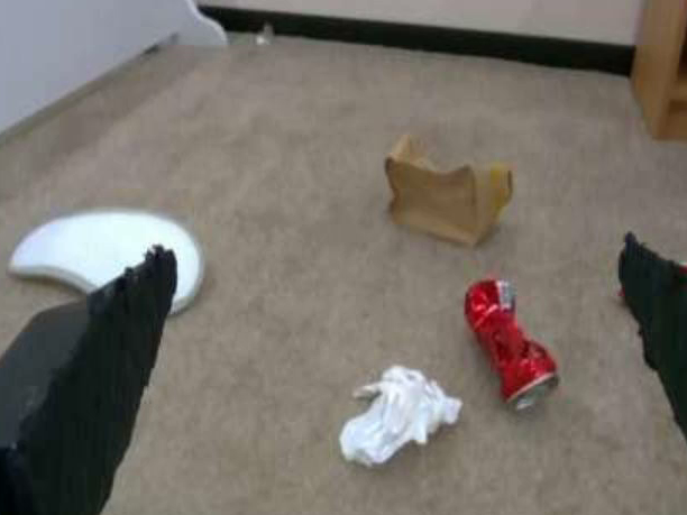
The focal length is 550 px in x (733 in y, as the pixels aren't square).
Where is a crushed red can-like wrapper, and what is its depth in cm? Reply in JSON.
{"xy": [510, 343], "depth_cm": 53.8}
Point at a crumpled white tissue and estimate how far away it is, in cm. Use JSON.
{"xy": [397, 413], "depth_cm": 51.2}
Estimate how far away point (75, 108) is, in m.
1.106
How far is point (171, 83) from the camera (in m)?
1.221
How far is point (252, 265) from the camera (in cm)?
72.2
